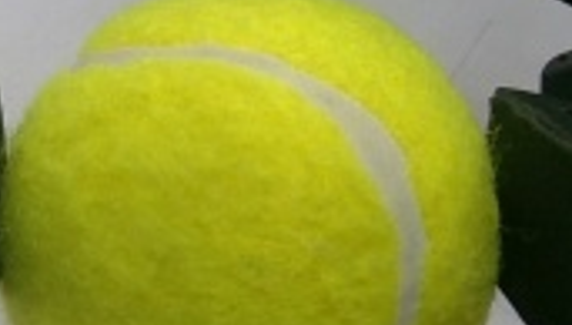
The estimated depth of the point at x=188, y=88 from the camera is 8 centimeters.
The estimated depth of the point at x=11, y=8 from the camera is 32 centimeters.
The estimated depth of the point at x=566, y=283 from the camera is 10 centimeters.
The estimated depth of the point at x=199, y=263 from the camera is 8 centimeters.
The estimated depth of the point at x=326, y=222 from the camera is 8 centimeters.
The estimated depth of the point at x=212, y=112 from the camera is 8 centimeters.
